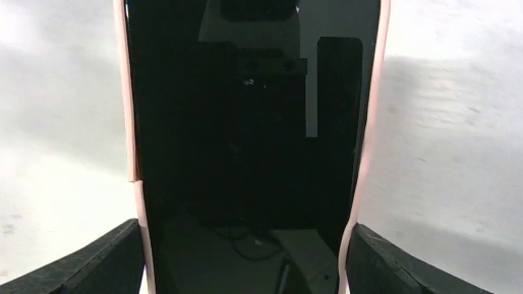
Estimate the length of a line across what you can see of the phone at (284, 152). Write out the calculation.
Real span ≈ 7.7 cm
Opposite edges: (128, 149), (370, 154)
Span in pixels = sqrt((370 - 128)^2 + (154 - 149)^2) = 242 px
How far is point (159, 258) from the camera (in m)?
0.141
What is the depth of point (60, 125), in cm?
29.3
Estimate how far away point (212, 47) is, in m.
0.114
